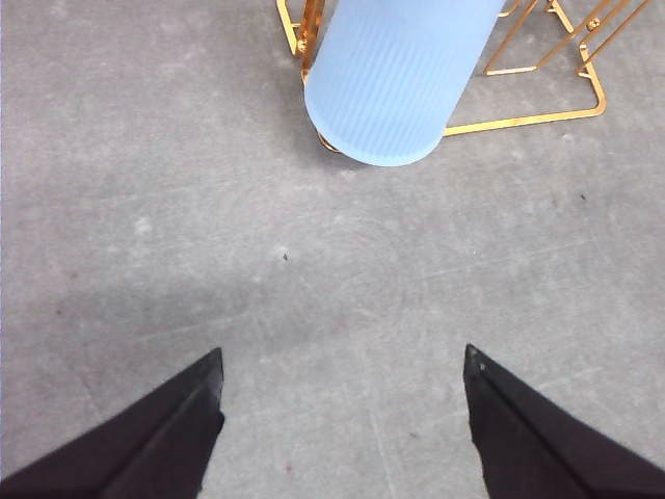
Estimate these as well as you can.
Which sits further from the lens, pixel (597,145) or pixel (136,344)? pixel (597,145)
Which sits further from the lens, pixel (450,209) or pixel (250,270)? pixel (450,209)
Which sits further from the lens, pixel (243,453) or pixel (300,187)? pixel (300,187)
